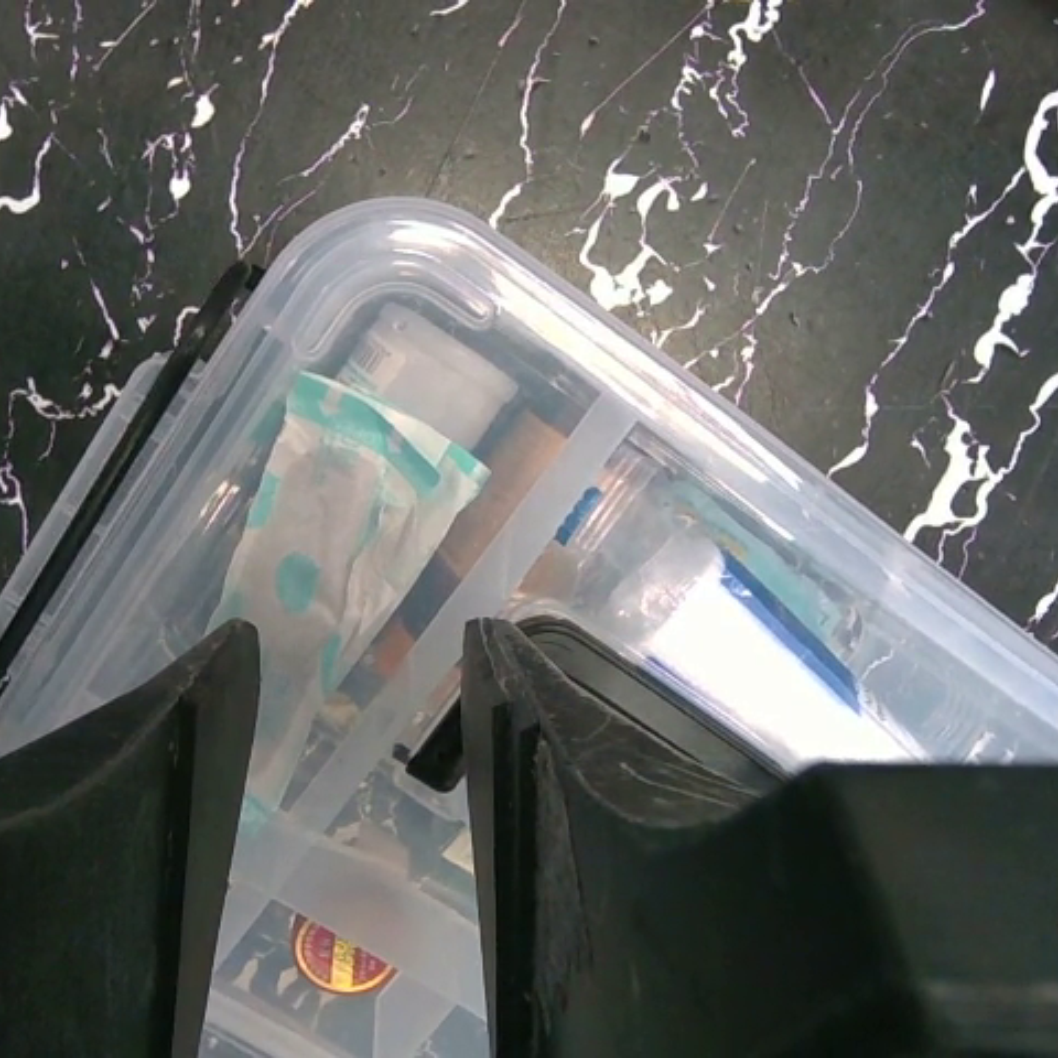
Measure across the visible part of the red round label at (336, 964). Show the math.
True size ≈ 2.1 cm
Opposite edges: (293, 941), (378, 988)
Size in pixels = sqrt((378 - 293)^2 + (988 - 941)^2) = 97 px
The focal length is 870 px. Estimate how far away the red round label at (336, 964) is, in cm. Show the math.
Depth = focal length * true size / size in pixels = 870 * 2.1 / 97 = 18.8 cm
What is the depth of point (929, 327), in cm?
26.5
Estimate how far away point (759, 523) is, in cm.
14.9
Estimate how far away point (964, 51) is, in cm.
24.6
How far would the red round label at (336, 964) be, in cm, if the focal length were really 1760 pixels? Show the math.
Depth = focal length * true size / size in pixels = 1760 * 2.1 / 97 = 38.1 cm
